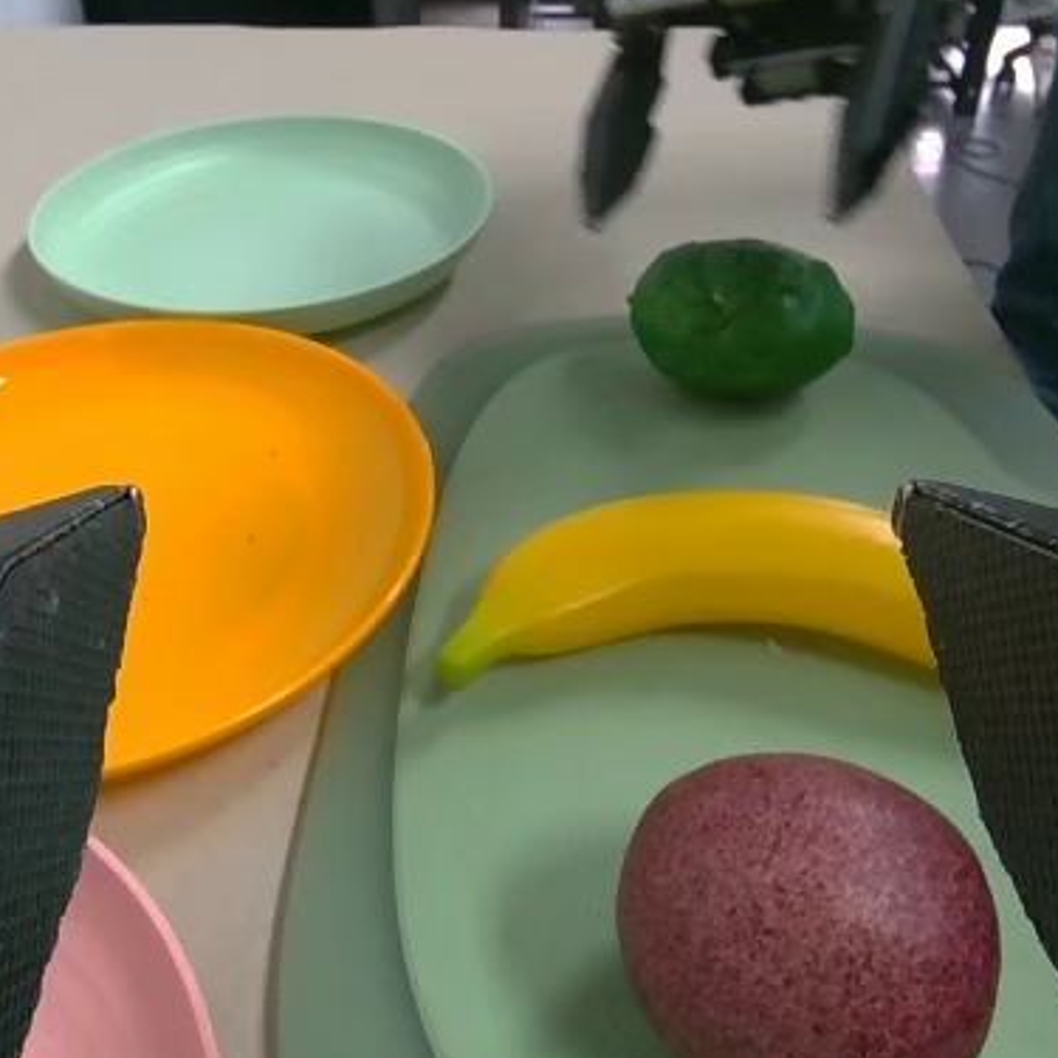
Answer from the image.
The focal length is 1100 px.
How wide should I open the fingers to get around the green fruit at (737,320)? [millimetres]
70 millimetres

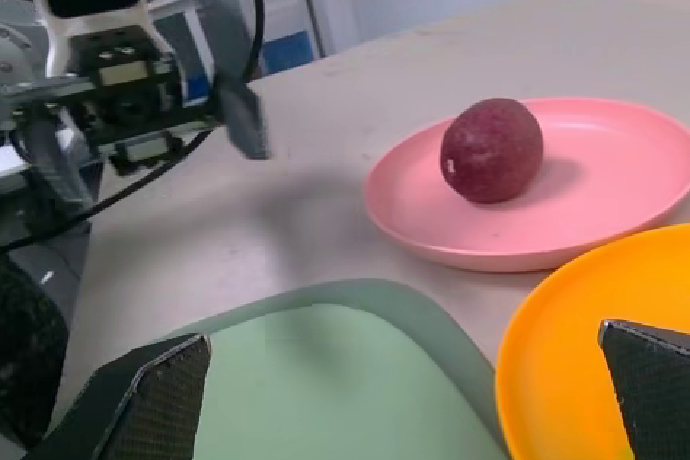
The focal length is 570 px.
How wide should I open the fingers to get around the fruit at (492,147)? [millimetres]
58 millimetres

